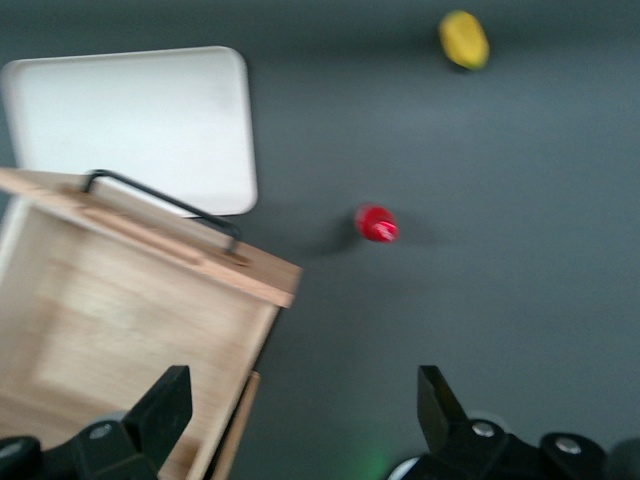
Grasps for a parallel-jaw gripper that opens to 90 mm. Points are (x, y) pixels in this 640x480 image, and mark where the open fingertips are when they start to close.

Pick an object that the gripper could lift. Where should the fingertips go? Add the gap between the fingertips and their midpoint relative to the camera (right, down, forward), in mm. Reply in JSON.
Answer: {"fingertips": [[359, 208], [400, 246]], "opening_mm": 75, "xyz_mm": [74, -17, 512]}

